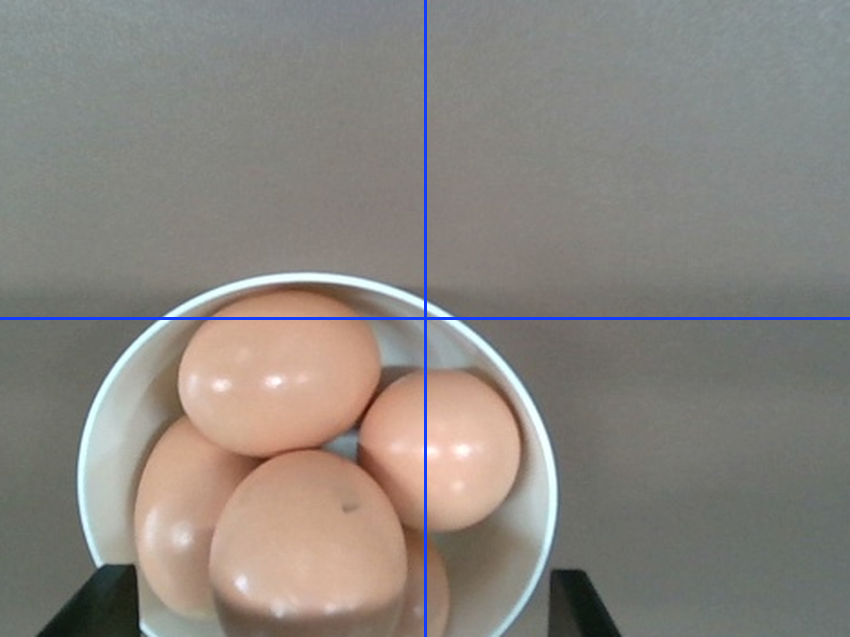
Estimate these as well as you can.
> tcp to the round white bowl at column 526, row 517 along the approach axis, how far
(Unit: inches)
1 inch
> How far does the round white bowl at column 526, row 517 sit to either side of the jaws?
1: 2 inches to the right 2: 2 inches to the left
1
